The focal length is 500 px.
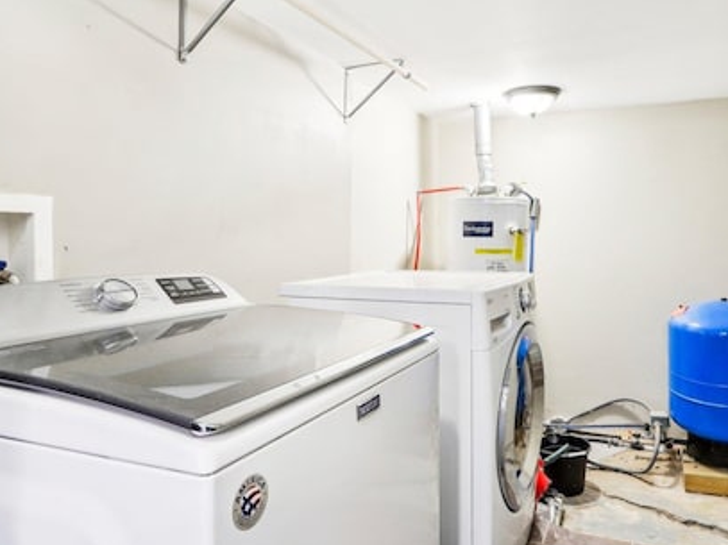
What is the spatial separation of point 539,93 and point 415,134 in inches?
34.4

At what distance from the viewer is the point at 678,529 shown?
2.05 metres

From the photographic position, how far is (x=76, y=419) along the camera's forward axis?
0.67 meters

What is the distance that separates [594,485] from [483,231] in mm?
1413

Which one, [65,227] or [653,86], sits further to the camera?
[653,86]

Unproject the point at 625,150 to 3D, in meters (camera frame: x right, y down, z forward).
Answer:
(1.66, -0.77, 2.93)

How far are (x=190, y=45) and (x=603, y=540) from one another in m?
2.36

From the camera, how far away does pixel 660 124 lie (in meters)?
2.81

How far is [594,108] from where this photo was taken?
9.74 ft

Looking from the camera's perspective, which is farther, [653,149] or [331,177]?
[653,149]

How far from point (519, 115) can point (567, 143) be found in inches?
14.6

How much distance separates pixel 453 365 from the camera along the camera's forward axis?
1.49 metres

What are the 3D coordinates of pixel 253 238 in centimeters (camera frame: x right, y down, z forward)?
(-38, -13, 188)

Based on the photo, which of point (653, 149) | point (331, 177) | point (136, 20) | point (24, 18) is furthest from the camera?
point (653, 149)

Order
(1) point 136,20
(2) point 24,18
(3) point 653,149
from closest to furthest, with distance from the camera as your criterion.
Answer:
(2) point 24,18
(1) point 136,20
(3) point 653,149

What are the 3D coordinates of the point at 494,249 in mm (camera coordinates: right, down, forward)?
(719, -129, 2650)

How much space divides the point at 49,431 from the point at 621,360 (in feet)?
10.2

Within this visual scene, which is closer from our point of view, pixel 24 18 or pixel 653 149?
pixel 24 18

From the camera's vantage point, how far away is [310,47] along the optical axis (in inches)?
84.1

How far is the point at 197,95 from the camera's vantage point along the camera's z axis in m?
1.63

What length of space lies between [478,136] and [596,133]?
0.82m

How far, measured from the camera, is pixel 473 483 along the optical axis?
1.51 metres

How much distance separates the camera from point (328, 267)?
2330mm
